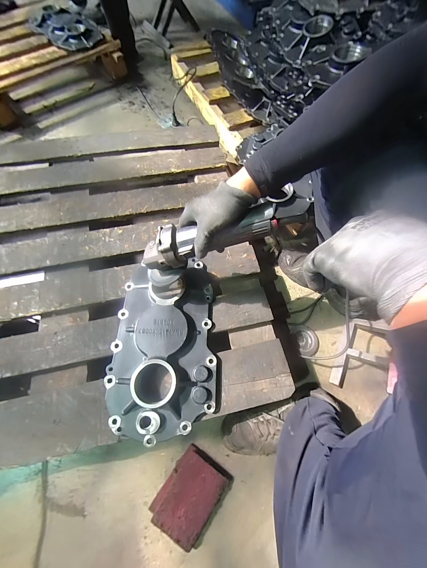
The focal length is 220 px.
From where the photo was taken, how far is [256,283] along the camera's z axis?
57.7cm

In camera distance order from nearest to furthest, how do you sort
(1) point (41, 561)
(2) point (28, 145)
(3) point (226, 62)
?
(1) point (41, 561) < (2) point (28, 145) < (3) point (226, 62)

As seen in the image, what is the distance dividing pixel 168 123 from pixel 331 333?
1.043 m

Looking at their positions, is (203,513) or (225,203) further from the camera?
(203,513)

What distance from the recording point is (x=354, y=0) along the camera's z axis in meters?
0.634

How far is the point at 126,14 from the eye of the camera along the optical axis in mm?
1037

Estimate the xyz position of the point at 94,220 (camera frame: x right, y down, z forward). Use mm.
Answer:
(-338, -182, 625)

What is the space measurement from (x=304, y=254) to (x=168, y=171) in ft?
1.681

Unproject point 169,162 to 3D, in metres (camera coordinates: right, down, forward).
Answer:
(-0.142, -0.393, 0.707)

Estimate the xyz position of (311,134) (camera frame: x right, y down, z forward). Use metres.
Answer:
(0.131, -0.199, 0.288)

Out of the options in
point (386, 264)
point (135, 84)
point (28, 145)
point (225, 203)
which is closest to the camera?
point (386, 264)

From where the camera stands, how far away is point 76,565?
0.467 meters

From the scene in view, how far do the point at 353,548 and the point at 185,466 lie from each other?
1.531 ft

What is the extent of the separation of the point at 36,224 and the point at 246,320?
61.5 centimetres

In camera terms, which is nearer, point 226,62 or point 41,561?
point 41,561

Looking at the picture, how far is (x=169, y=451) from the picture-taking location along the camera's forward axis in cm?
55.0

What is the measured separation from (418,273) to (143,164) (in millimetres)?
761

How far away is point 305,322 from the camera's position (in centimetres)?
66.6

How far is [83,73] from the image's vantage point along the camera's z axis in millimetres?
1071

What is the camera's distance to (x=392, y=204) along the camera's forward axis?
13.80 inches

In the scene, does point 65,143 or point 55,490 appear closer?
point 55,490

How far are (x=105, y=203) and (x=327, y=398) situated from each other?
2.565 feet

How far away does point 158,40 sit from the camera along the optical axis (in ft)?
4.168
